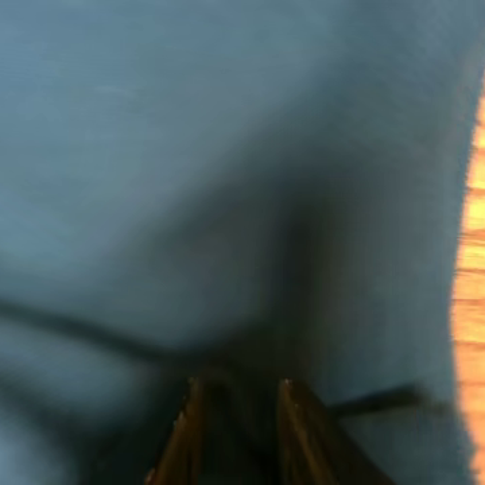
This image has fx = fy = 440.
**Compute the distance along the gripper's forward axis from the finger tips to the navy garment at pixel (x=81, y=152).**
about 4.1 cm

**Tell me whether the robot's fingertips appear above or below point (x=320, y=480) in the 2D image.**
above

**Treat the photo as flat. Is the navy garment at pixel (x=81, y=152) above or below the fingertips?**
above

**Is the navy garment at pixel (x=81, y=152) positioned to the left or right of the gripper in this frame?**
left

